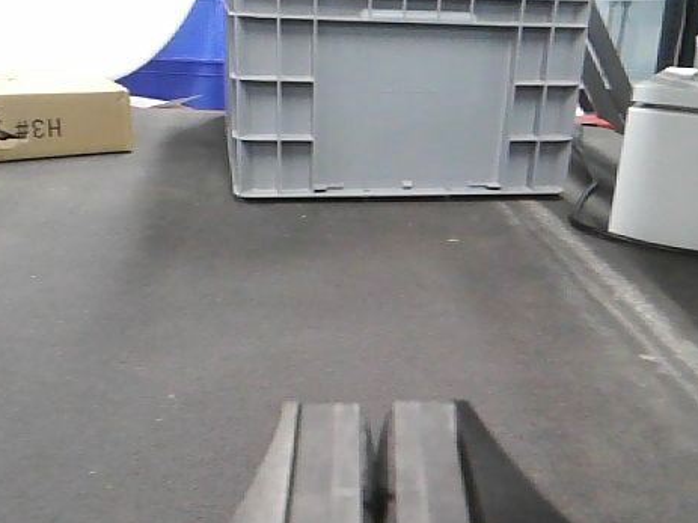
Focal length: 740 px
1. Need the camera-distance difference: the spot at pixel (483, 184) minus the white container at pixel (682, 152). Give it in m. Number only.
0.179
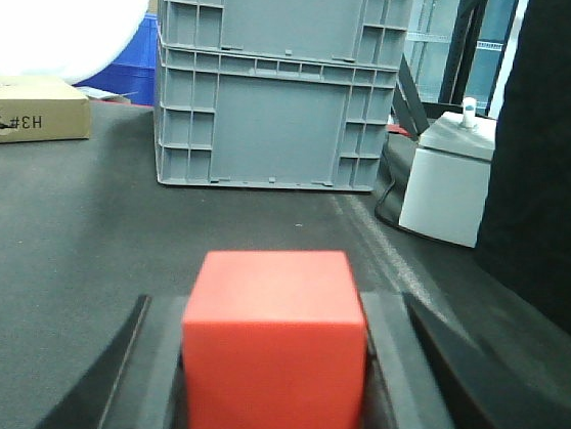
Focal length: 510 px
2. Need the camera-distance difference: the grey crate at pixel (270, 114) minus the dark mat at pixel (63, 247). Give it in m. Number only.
0.218
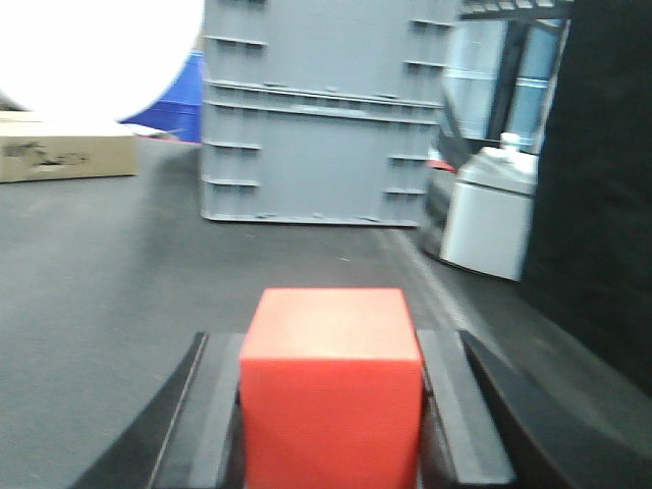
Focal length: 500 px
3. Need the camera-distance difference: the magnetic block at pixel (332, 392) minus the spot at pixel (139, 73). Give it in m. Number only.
-1.216
